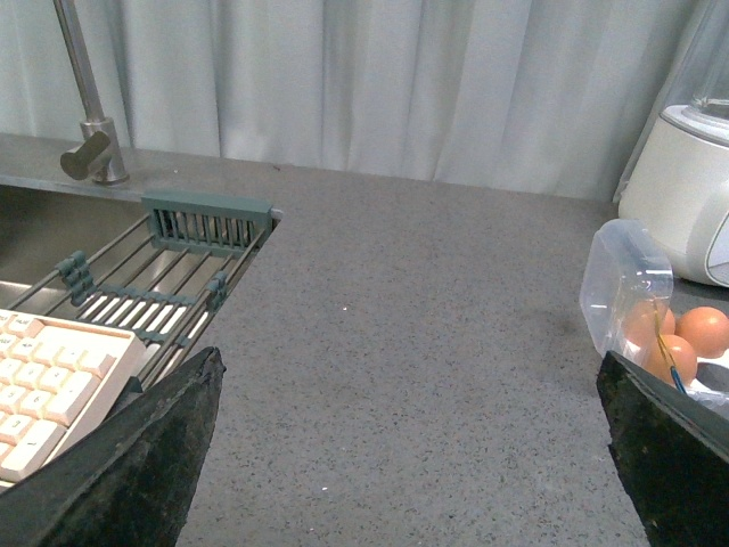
Q: For the fingertips to meet the white keyboard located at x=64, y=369, what sideways, vertical and forward/back shift is required?
[A] left by 22 centimetres, down by 15 centimetres, forward by 17 centimetres
[B] left by 22 centimetres, up by 15 centimetres, forward by 17 centimetres
[C] right by 22 centimetres, down by 15 centimetres, forward by 17 centimetres
[D] right by 22 centimetres, up by 15 centimetres, forward by 17 centimetres
A: [A]
